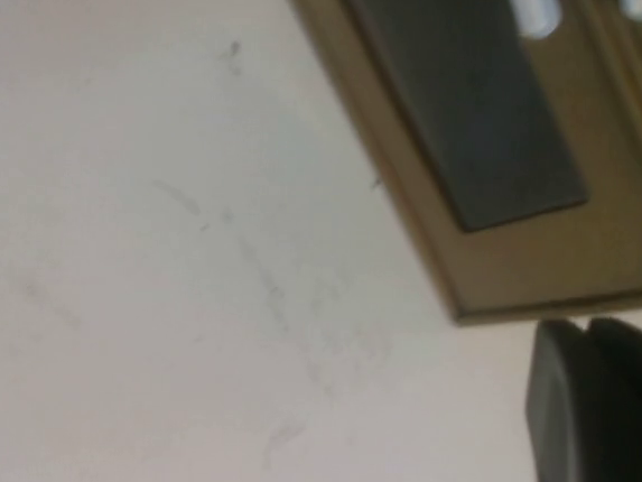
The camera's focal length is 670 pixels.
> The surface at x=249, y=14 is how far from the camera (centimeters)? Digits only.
34.4
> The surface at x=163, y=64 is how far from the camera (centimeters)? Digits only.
31.2
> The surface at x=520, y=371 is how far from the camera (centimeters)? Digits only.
41.8
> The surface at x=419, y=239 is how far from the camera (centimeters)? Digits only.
37.8
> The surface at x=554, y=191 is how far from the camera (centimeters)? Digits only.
30.0
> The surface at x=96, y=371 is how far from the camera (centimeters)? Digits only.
27.0
